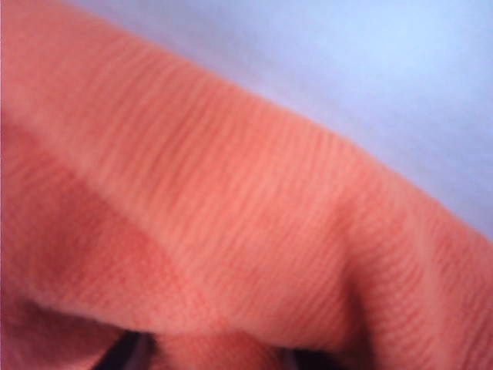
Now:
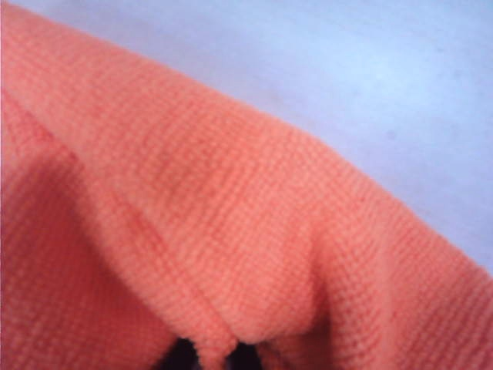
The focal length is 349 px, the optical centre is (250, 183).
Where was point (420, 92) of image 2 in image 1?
out of view
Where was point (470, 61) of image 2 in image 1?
out of view
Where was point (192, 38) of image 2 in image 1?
out of view
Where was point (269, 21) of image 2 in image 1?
out of view
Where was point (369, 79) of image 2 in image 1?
out of view
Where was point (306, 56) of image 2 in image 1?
out of view
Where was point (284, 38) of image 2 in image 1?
out of view
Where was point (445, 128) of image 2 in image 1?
out of view
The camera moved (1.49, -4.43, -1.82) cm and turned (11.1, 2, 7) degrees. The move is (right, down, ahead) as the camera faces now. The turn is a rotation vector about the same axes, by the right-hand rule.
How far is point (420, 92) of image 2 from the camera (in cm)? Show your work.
In image 1: out of view, so can't triangulate
Depth ≈ 9.6 cm
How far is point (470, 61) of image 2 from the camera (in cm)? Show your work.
In image 1: out of view, so can't triangulate
Depth ≈ 9.4 cm
